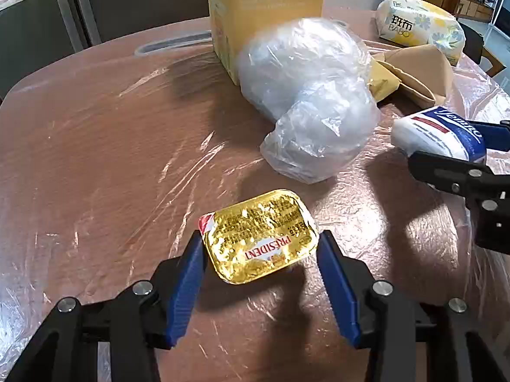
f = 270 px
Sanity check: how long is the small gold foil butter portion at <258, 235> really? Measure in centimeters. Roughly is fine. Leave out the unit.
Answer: 5
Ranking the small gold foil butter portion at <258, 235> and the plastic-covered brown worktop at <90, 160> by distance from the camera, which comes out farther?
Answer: plastic-covered brown worktop
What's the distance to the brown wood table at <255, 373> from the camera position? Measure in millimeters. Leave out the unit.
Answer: 100
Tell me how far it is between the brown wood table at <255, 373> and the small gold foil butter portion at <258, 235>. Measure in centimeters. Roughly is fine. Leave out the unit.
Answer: 7
